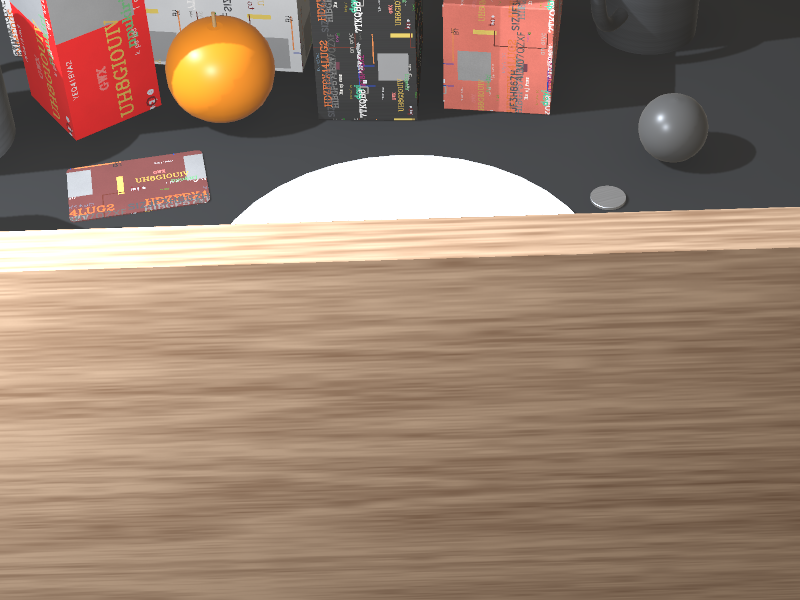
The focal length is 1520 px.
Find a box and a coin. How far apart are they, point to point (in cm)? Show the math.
Box: pixel (500, 54), depth ≈ 96.9 cm
Coin: pixel (608, 197), depth ≈ 92.8 cm
Difference in the image plane ≈ 11.3 cm
Depth difference = 96.9 − 92.8 = 4.1 cm
Total distance = √(difference in the image plane² + depth difference²) = √(11.3² + 4.1²) = 12.0 cm
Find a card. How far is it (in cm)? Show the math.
Pixel: (137, 186)
Edge pixels: (68, 195), (205, 176)
Span in the image = √((205 − 68)² + (195 − 176)²) = 138 px
Actual span ≈ 8.5 cm
Distance = focal length × actual span ÷ span in the image = 1520 × 8.5 ÷ 138 = 93.6 cm
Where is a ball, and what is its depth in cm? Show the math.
Pixel: (673, 127)
Edge pixels: (648, 152), (697, 103)
Span in the image = √((697 − 648)² + (152 − 103)²) = 69 px
Actual span ≈ 4.2 cm
Distance = focal length × actual span ÷ span in the image = 1520 × 4.2 ÷ 69 = 92.5 cm
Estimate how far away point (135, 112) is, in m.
1.005
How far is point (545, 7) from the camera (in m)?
0.943
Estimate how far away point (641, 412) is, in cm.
52.9
